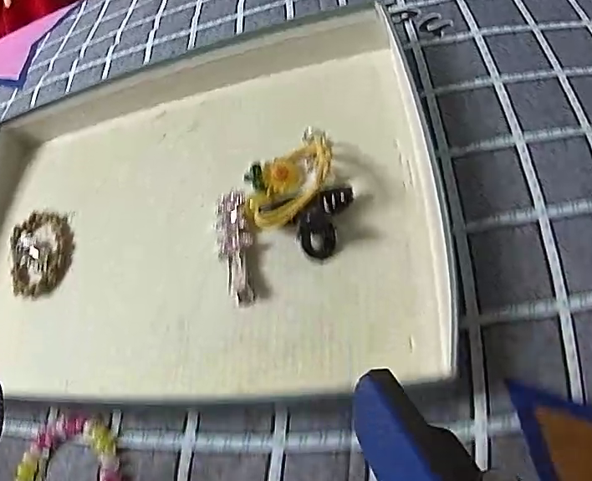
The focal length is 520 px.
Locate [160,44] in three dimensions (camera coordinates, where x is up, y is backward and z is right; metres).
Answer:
(0.155, -0.376, -0.101)

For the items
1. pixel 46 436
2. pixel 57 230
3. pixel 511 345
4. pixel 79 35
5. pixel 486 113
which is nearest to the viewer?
pixel 511 345

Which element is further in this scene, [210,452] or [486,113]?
[486,113]

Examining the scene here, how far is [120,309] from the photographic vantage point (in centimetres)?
24.5

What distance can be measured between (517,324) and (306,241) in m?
0.097

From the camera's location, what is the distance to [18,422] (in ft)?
0.747

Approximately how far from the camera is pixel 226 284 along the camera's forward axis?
0.774ft

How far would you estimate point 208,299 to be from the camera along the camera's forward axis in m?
0.235

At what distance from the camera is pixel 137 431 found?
0.210 m

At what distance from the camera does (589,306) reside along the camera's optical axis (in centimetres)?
18.4

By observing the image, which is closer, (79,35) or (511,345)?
(511,345)

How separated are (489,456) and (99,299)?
0.653 feet

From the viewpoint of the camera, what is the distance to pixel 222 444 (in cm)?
19.7

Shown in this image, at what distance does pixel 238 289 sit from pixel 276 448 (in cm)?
7.2

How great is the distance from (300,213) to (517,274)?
98 millimetres

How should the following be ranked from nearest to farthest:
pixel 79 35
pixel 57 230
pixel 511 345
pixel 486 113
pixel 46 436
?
pixel 511 345 < pixel 46 436 < pixel 486 113 < pixel 57 230 < pixel 79 35

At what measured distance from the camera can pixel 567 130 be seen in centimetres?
22.9

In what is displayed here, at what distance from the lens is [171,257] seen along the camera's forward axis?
0.832ft

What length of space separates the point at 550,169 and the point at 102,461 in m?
0.242

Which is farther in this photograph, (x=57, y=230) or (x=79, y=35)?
(x=79, y=35)

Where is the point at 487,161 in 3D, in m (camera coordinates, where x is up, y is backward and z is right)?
(0.037, -0.234, 0.093)

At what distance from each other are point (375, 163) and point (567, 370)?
0.132 m

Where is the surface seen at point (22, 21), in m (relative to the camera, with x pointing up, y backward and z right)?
(0.456, -0.871, -0.534)
